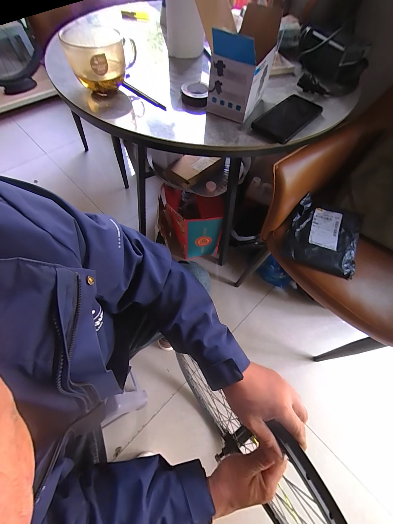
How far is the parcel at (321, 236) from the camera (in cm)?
61.4
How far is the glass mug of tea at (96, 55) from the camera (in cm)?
40.7
